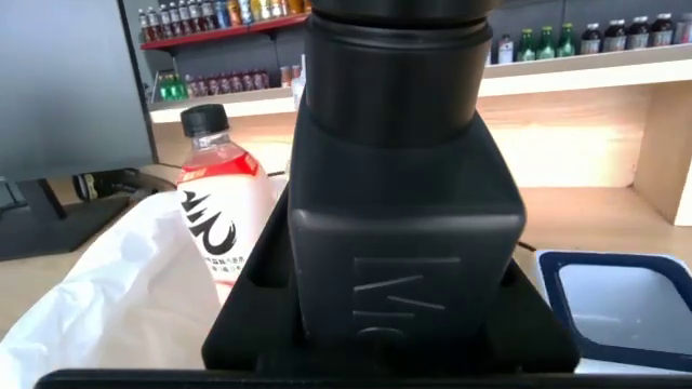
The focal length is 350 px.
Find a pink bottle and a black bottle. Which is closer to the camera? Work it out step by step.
Pink bottle: at (221, 216), depth ≈ 23.7 cm
Black bottle: at (400, 216), depth ≈ 5.2 cm
Depths: 5.2 < 23.7
Closer: black bottle
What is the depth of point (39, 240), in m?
0.614
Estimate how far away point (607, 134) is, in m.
0.458
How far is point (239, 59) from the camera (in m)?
2.053
